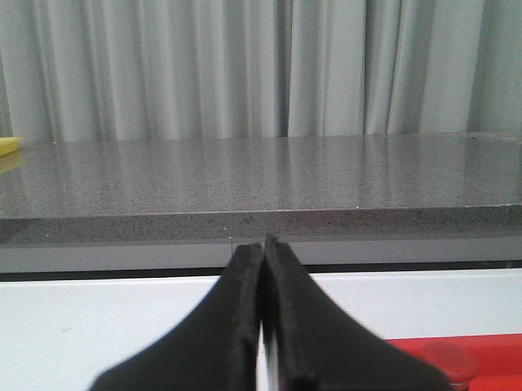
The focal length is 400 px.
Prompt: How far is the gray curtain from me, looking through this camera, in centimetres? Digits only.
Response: 106

